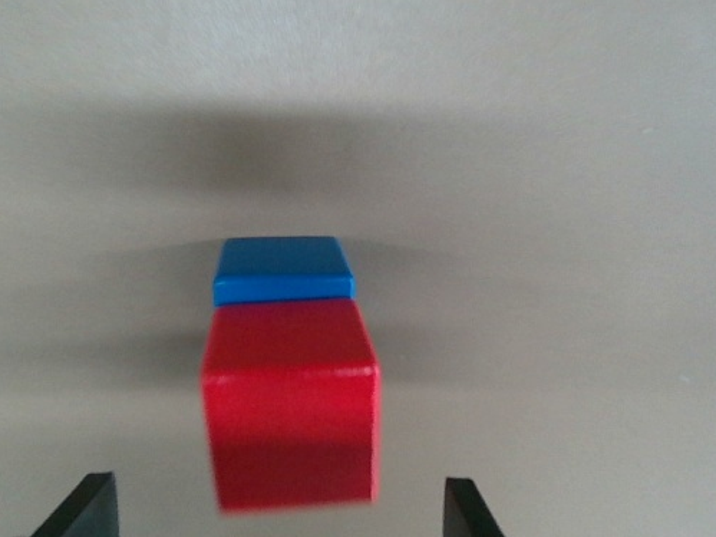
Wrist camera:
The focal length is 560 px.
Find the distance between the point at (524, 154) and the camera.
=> 23.6 centimeters
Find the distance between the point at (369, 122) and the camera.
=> 22.2 centimeters
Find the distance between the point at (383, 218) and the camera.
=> 23.6 centimeters
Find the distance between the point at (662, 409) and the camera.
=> 29.3 centimeters
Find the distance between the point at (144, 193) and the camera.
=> 21.7 centimeters
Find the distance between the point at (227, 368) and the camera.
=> 15.0 centimeters
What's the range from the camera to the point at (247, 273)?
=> 19.2 centimeters
